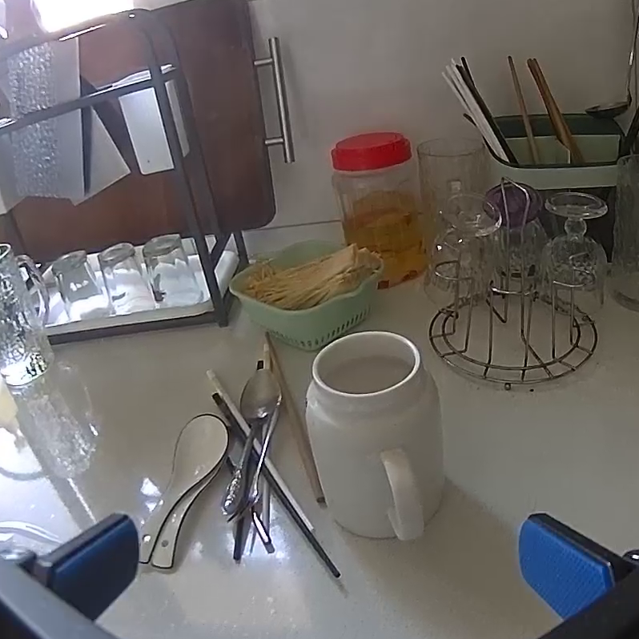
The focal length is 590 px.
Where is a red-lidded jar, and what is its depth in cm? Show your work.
Position in the image: (375, 183)
Endpoints: (342, 214), (418, 204)
Size in the image = √((418 - 342)² + (214 - 204)²) = 77 px
Actual size ≈ 9.0 cm
Depth = focal length × actual size / size in the image = 590 × 9.0 / 77 = 69.0 cm
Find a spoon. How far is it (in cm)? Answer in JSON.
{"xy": [260, 400], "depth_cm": 52.1}
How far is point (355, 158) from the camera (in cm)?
62.7
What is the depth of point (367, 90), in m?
0.658
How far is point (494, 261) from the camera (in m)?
0.553
